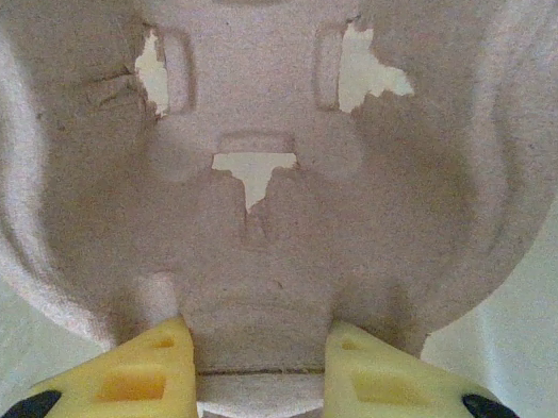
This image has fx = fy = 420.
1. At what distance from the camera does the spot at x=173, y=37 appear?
The spot at x=173, y=37 sits about 9.5 centimeters away.
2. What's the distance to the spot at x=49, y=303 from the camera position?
7.9 centimeters from the camera.
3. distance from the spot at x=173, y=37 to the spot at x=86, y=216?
Around 4.6 centimeters, point to point.
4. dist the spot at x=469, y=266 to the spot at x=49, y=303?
Close to 8.1 centimeters.
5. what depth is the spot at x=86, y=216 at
About 8.3 centimeters from the camera.
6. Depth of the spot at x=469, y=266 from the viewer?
Maybe 8.1 centimeters.
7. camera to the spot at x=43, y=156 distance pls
It's about 7.1 centimeters away.
